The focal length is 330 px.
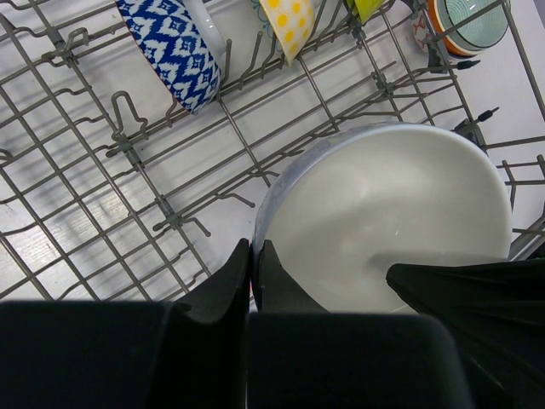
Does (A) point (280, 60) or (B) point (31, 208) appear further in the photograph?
(A) point (280, 60)

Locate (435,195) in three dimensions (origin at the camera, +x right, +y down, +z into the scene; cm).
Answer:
(8.3, -0.6, 16.7)

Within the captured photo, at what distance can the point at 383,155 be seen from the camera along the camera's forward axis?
0.511ft

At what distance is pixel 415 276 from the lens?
0.534 feet

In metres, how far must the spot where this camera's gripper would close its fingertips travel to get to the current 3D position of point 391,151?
0.074

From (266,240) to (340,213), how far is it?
5.8 centimetres

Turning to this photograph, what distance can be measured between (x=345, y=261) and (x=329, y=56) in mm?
310

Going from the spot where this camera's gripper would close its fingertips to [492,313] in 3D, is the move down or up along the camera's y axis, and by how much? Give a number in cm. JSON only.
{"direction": "down", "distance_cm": 2.6}

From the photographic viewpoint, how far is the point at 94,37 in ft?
1.049

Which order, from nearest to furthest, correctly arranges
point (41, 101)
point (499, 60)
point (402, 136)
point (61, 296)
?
point (402, 136) → point (41, 101) → point (61, 296) → point (499, 60)

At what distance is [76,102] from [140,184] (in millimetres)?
101

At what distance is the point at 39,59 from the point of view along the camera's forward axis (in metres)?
0.303

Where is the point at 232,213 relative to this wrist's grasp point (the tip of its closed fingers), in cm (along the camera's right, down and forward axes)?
(-4.0, -1.0, 23.9)

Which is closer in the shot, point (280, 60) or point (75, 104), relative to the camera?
point (75, 104)

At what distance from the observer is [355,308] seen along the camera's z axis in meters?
0.183

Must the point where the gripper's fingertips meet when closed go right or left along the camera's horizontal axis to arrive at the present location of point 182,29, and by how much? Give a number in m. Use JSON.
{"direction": "left", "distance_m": 0.061}

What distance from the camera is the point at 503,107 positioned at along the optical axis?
20.87 inches

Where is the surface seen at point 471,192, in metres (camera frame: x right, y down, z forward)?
(0.093, -0.007, 0.153)

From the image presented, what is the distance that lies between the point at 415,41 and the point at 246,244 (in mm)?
441

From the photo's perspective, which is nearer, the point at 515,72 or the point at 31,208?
the point at 31,208

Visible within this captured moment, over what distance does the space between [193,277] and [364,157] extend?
27.1cm

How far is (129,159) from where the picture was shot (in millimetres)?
335

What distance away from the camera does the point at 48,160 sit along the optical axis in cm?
31.2

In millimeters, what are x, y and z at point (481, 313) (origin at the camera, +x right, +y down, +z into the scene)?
(87, 44, 136)

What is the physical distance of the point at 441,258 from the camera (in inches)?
6.90

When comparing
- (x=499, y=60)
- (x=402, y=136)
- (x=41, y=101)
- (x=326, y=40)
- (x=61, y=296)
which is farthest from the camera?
(x=499, y=60)

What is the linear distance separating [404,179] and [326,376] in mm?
154
